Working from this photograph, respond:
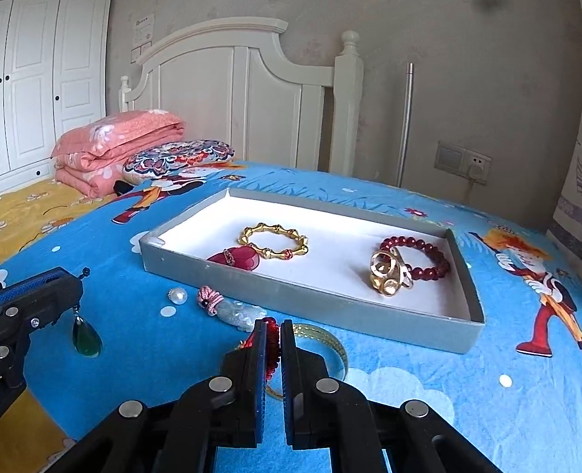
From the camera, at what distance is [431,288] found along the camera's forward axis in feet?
0.81

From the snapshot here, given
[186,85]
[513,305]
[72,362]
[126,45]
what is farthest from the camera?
[126,45]

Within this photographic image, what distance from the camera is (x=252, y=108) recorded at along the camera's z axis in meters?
1.01

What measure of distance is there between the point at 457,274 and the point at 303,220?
186 mm

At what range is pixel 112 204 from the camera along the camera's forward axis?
402 millimetres

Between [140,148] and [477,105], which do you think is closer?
[477,105]

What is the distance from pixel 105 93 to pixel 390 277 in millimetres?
2404

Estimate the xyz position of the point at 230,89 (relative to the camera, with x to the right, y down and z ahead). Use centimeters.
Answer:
(-23.4, -60.1, 102.9)

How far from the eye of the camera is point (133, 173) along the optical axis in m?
0.74

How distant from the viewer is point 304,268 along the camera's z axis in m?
0.27

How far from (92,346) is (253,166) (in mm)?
480

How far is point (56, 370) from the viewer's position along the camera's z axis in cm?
13.1

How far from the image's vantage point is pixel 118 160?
0.97 metres

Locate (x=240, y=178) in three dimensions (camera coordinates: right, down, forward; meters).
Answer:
(-0.091, -0.106, 0.511)

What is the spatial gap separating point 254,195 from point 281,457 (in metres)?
0.31

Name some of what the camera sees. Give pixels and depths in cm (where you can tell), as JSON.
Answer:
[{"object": "grey tray", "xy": [316, 296], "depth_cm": 19.0}, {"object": "gold bangle", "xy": [330, 338]}]

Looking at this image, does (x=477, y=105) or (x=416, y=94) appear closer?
(x=477, y=105)

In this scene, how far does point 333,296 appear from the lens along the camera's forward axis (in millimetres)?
186
